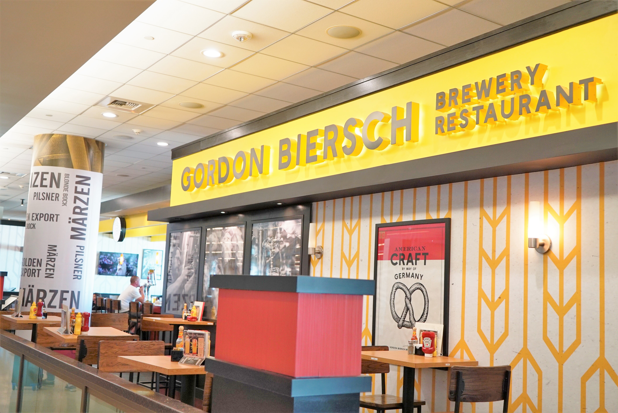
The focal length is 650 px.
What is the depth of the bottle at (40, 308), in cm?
745.0
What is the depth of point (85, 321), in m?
5.290
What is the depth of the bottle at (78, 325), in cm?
544.7
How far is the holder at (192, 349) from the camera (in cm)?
387.6
